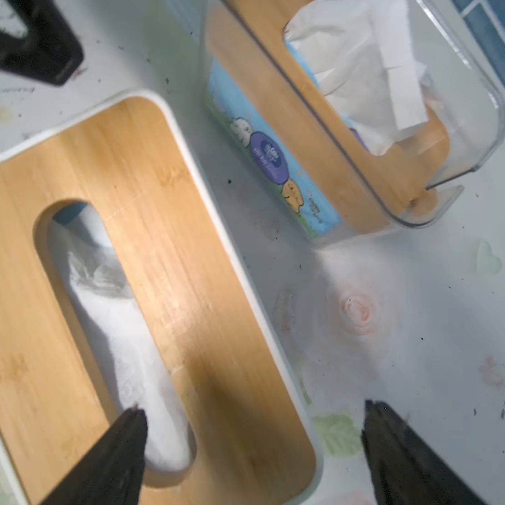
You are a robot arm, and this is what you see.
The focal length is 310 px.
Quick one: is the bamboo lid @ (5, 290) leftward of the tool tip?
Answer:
yes
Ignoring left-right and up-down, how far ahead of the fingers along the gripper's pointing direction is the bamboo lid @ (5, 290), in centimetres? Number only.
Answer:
4.6
